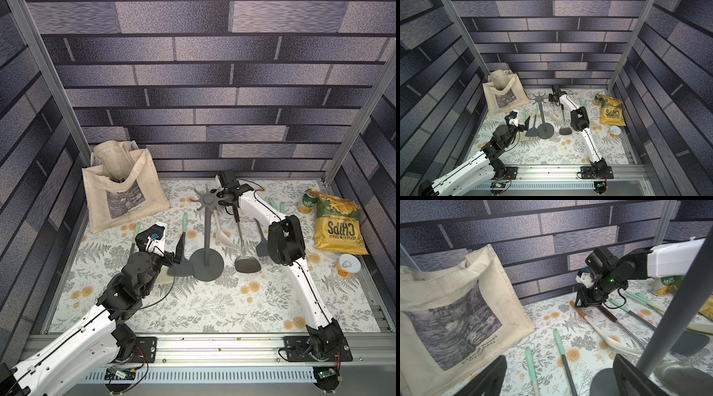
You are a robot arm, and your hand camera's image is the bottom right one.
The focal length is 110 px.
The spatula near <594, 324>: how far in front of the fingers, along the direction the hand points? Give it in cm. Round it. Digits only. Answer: 27
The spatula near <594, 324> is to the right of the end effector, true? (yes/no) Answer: Yes.
